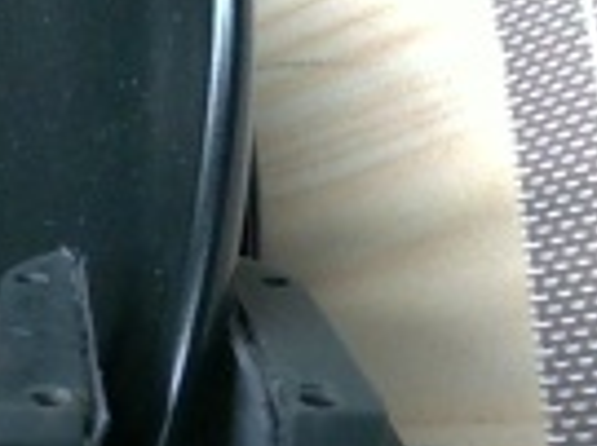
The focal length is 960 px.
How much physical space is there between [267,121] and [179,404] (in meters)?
0.097

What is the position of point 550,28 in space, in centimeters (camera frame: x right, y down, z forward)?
(3.5, -2.8, 15.4)

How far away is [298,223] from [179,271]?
0.076 m

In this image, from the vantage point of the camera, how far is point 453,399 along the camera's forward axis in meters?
0.139

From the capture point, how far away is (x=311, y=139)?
0.557ft

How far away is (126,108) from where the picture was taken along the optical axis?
13.1 centimetres

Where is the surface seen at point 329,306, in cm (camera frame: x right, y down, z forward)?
(0.4, 1.3, 15.6)

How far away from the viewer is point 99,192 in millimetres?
133

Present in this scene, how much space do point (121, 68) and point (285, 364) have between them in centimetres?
6.7

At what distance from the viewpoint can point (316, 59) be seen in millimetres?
175

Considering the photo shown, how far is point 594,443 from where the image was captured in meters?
0.129

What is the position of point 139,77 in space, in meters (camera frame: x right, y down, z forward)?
(-0.021, -0.020, 0.128)

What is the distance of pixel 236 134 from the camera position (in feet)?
0.291

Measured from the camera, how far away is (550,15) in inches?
6.07

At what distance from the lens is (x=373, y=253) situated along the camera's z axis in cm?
15.5
